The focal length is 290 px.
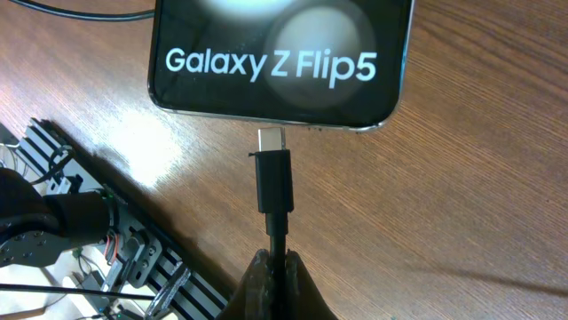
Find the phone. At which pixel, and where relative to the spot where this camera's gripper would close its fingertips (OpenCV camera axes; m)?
(276,53), offset (-0.001, -0.063, -0.018)

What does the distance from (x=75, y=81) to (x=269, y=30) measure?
1.529ft

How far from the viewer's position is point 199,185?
1.133 ft

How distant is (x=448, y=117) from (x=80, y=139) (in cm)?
47.2

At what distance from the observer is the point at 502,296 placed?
0.242 meters

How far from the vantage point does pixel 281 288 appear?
0.078 m

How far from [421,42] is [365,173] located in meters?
0.134

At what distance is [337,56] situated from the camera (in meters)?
0.074

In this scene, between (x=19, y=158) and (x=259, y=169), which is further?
(x=19, y=158)

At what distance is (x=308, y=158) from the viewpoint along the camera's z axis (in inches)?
11.89

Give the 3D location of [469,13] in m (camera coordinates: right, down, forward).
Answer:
(0.168, -0.131, 0.256)

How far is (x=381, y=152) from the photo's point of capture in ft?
0.911

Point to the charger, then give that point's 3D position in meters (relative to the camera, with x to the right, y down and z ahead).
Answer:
(274, 181), at (-0.002, 0.007, 0.087)

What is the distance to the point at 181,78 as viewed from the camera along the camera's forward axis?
0.084 m

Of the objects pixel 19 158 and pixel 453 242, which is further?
pixel 19 158

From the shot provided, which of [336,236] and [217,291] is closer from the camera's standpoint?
[336,236]

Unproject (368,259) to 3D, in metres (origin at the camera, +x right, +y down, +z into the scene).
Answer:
(0.084, 0.097, 0.279)

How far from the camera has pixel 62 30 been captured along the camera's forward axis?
0.437 meters

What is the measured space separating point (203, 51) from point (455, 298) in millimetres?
290
